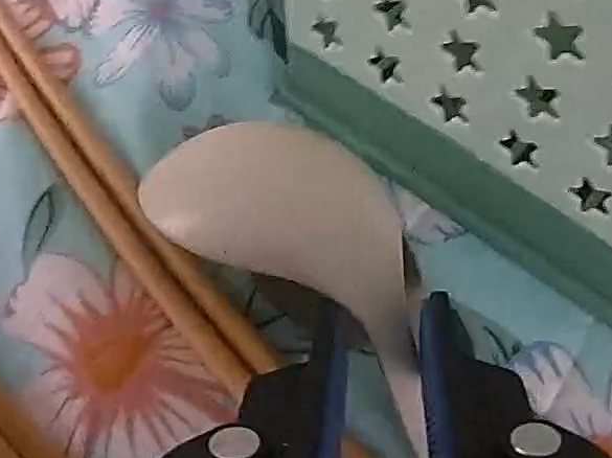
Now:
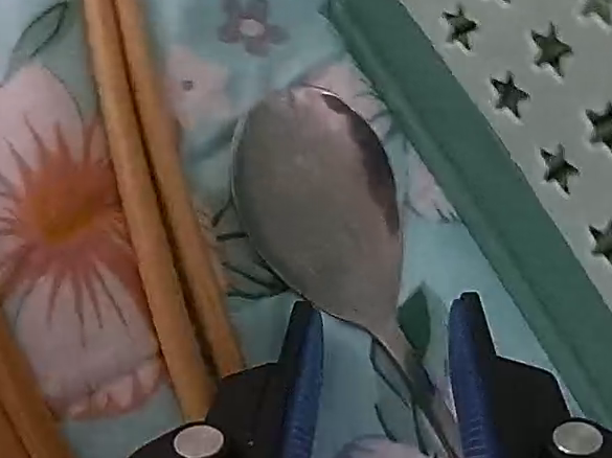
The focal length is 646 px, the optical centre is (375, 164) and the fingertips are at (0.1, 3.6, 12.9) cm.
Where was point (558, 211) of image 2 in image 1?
[538, 187]
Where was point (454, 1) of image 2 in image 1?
[371, 46]
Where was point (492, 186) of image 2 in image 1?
[476, 190]
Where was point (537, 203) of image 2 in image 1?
[518, 187]
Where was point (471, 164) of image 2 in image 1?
[451, 179]
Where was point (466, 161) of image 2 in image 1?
[446, 178]
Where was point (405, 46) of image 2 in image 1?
[351, 101]
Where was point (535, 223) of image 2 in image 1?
[525, 205]
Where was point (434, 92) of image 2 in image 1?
[392, 129]
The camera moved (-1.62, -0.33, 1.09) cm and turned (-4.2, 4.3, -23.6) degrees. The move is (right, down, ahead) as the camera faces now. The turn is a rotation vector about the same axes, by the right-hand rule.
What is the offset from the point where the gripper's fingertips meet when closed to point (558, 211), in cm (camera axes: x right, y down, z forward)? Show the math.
Same point in image 1: (538, 187)
Lens distortion: small
Corrected for the turn = (538, 187) rotated by (4.2, -4.3, 23.6) degrees = (475, 193)
Shift in x = 475 - 558 = -83 px
Pixels from centre = 475 - 375 = 100 px
Depth = (focal length * move right - pixels from centre * move ahead) / shift = (646 * (-1.62) - 100 * 1.09) / (-83) = (-1046.52 - 109) / (-83) = -1155.52 / (-83) = 13.9 cm
Right of the camera ~ 4.1 cm
Down from the camera ~ 1.1 cm
From the fingertips = (right, down, depth) - fingertips = (4.1, 1.1, 13.9) - (0.1, 3.6, 12.9) = (4.0, -2.5, 1.0) cm
Between the fingers? no
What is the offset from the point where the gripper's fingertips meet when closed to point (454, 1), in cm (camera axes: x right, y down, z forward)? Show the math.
Same point in image 1: (371, 46)
Lens distortion: small
Corrected for the turn = (371, 46) rotated by (4.2, -4.3, 23.6) degrees = (381, -4)
Shift in x = 381 - 454 = -73 px
Pixels from centre = 381 - 375 = 6 px
Depth = (focal length * move right - pixels from centre * move ahead) / shift = (646 * (-1.62) - 6 * 1.09) / (-73) = (-1046.52 - 6.54) / (-73) = -1053.06 / (-73) = 14.4 cm
Right of the camera = (x - centre x) * depth / focal length = (454 - 375) * 14.4 / 646 = 1.8 cm
Down from the camera = (y - centre y) * depth / focal length = (1 - 164) * 14.4 / 646 = -3.6 cm
From the fingertips = (right, down, depth) - fingertips = (1.8, -3.6, 14.4) - (0.1, 3.6, 12.9) = (1.7, -7.2, 1.5) cm
Between the fingers? no
